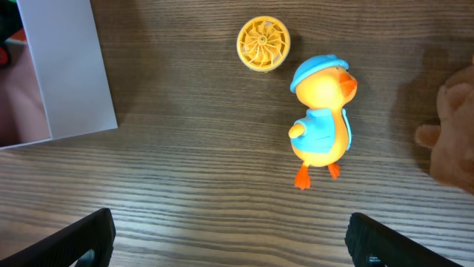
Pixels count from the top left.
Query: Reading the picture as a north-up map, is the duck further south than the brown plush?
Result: no
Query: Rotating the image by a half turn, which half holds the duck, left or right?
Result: left
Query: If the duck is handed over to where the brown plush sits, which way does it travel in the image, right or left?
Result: right
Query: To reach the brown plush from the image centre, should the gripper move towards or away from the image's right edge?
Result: towards
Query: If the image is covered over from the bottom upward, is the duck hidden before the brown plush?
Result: no
